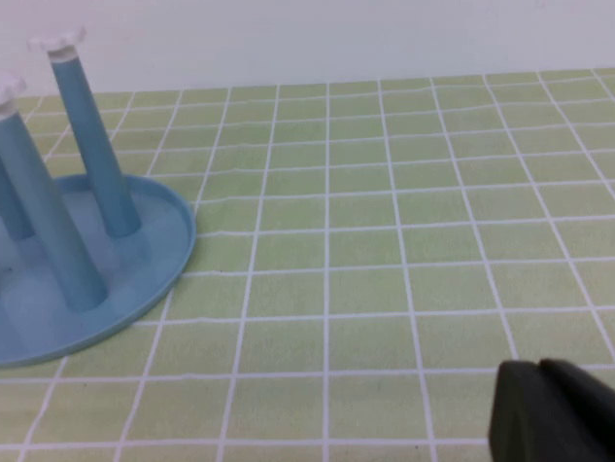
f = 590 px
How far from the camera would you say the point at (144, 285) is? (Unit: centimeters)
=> About 36.2 centimeters.
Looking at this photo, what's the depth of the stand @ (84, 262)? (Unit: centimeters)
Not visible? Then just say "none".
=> About 33.3 centimeters.
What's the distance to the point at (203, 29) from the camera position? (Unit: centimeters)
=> About 54.8 centimeters.
